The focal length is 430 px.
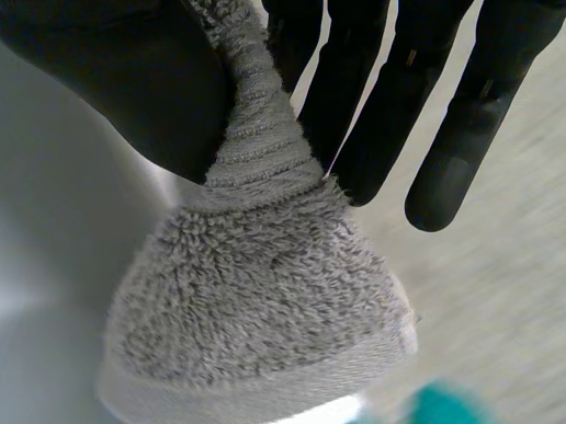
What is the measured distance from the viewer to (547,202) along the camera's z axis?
50.8cm

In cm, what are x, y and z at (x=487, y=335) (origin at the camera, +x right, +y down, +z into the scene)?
(25.8, 15.6, 53.1)

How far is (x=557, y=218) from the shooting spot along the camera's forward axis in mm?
505

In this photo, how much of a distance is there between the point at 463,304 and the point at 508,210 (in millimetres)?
129

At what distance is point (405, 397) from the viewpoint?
1.839 feet

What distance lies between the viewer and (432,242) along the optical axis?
0.545 metres

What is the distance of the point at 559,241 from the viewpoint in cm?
50.5

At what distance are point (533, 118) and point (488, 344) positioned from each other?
0.285 meters

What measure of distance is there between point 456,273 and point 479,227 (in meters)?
0.065

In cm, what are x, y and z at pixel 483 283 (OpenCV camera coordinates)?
(25.2, 9.0, 53.1)

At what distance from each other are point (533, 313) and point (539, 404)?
0.377 ft

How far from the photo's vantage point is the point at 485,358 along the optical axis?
533mm

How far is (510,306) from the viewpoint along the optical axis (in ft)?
1.715

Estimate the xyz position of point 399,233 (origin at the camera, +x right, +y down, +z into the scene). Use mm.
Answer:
(152, 28, 556)

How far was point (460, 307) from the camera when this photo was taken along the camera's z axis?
539 millimetres

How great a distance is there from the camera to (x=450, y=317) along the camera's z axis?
1.780ft
